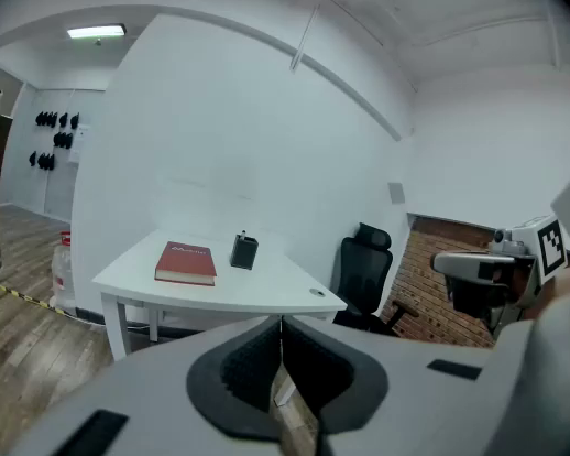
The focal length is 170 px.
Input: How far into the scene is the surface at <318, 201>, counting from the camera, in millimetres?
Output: 1150 millimetres.
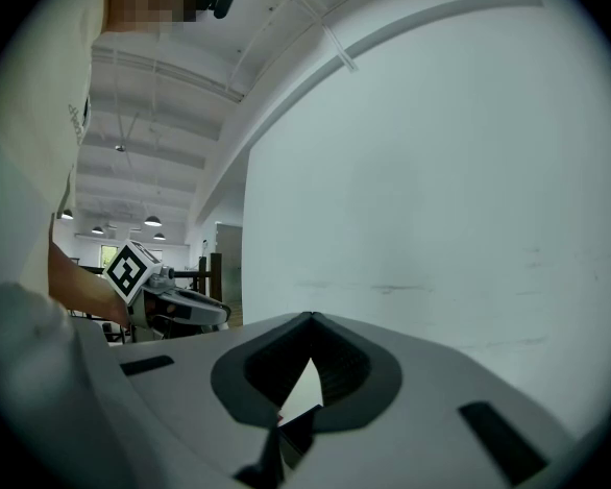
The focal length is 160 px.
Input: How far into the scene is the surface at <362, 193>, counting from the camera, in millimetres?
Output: 453 millimetres.
